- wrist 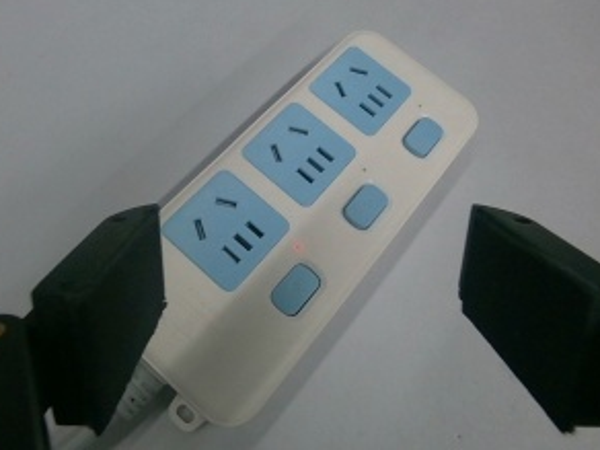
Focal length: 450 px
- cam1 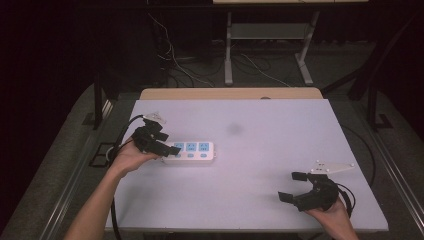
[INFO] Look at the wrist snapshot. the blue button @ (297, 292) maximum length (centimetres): 1.9
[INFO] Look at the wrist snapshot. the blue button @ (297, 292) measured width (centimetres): 1.1
